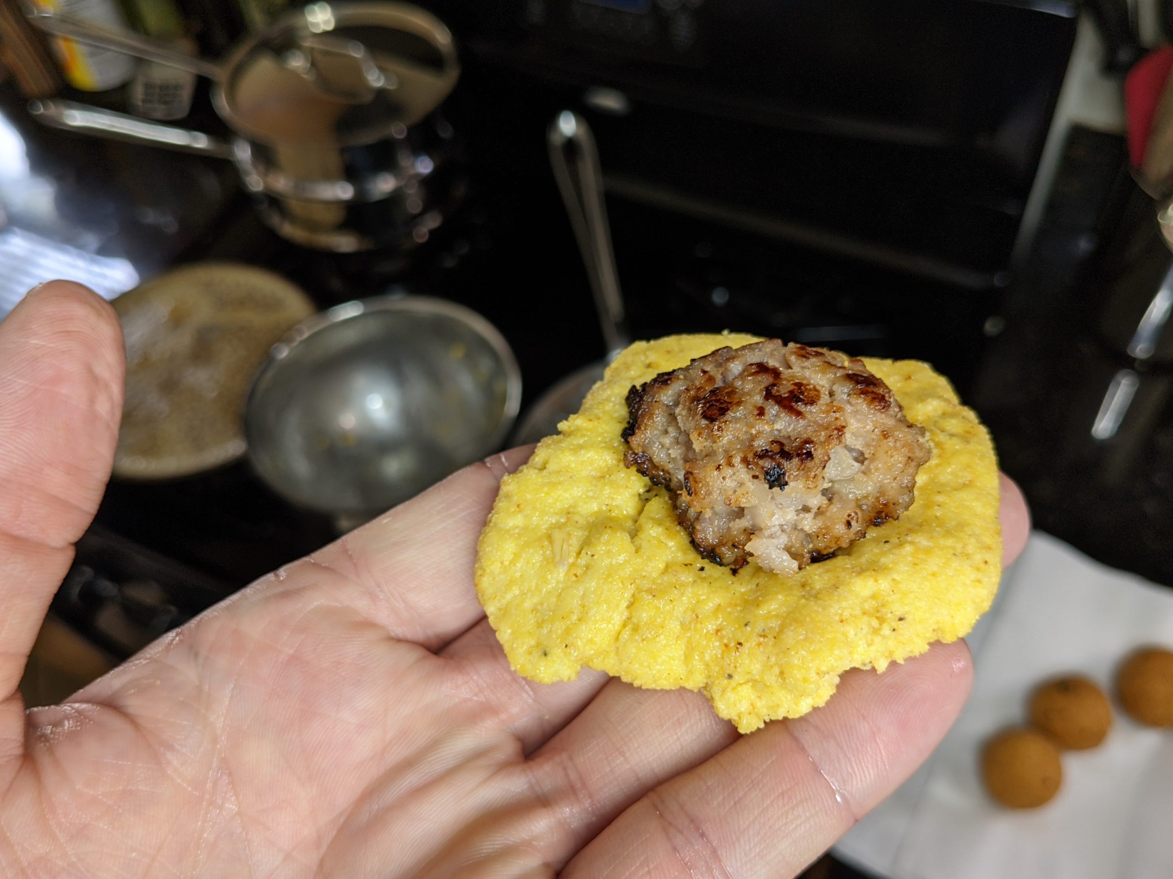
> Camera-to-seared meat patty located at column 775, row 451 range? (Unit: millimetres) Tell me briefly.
213 millimetres or so.
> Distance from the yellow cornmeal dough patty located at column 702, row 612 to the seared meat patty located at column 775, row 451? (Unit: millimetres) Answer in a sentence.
My estimate is 30 millimetres.
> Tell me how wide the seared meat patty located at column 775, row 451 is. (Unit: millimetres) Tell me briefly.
Approximately 51 millimetres.
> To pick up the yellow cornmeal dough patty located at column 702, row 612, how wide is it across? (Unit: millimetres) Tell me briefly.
Close to 90 millimetres.
